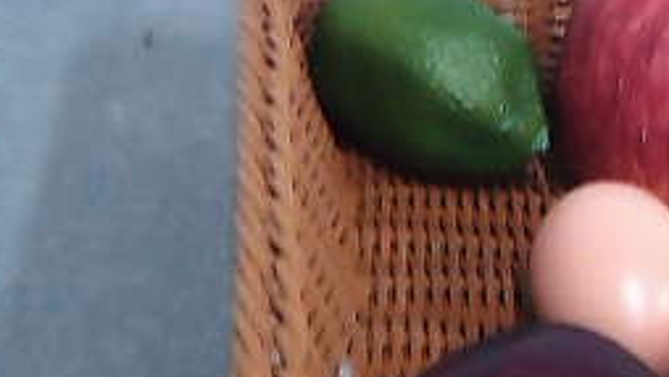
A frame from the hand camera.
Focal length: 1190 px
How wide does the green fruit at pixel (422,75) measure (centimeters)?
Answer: Approx. 5.6 cm
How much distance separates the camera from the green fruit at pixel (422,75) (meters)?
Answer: Approx. 0.352 m
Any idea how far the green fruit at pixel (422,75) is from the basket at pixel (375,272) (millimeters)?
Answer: Approx. 60 mm
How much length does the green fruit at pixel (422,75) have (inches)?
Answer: Approx. 3.2 in
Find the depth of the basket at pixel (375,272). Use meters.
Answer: Approx. 0.339 m
